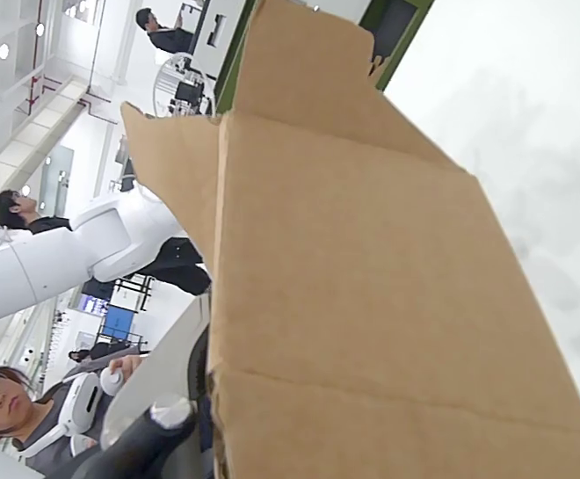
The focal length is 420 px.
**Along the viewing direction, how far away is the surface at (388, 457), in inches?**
2.4 in

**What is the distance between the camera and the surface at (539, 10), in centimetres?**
38.4 cm

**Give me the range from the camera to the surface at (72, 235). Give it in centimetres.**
49.6 cm

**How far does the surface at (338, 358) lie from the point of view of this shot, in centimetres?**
7.1 cm

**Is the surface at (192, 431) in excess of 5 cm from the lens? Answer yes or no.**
yes

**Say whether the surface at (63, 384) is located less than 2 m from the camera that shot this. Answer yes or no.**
yes

